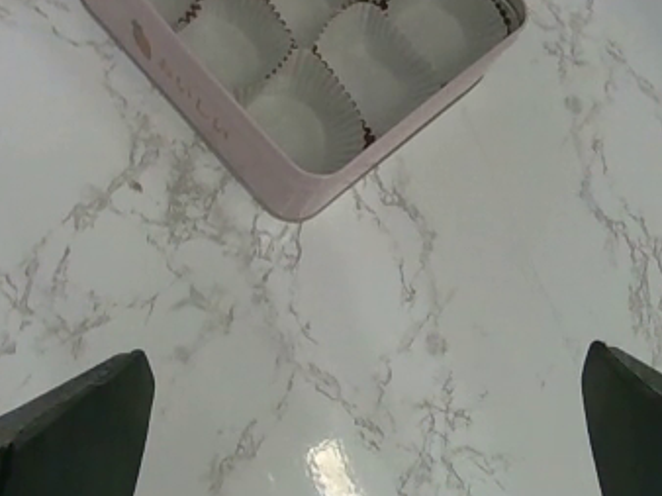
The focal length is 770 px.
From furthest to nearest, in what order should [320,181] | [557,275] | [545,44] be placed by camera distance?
[545,44] > [557,275] > [320,181]

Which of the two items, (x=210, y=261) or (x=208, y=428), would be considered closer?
(x=208, y=428)

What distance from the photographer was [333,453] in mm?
379

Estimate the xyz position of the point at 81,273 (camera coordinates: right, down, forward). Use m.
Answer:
(-0.119, 0.012, 0.372)

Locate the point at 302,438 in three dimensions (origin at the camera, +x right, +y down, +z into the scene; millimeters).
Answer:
(-14, 94, 377)

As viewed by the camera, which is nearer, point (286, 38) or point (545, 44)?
point (286, 38)

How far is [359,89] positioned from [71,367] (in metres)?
0.217

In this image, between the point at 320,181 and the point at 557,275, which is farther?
the point at 557,275

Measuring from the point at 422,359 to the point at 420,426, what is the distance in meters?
0.035

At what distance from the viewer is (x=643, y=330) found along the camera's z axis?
0.455 metres

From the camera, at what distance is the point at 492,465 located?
1.313ft

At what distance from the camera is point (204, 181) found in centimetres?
40.5

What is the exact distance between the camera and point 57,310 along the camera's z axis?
364 mm

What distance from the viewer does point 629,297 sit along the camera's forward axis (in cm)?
45.9

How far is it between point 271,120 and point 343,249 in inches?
3.13

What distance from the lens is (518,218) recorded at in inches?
17.85

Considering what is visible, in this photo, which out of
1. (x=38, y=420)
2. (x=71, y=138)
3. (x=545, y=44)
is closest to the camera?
(x=38, y=420)

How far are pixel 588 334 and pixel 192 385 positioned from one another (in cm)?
23.0

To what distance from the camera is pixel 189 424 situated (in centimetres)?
36.4

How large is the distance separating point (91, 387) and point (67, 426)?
11 mm

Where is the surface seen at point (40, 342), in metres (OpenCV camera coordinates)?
(-0.133, 0.043, 0.357)

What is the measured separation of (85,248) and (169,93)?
9.3cm

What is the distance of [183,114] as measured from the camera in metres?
0.411
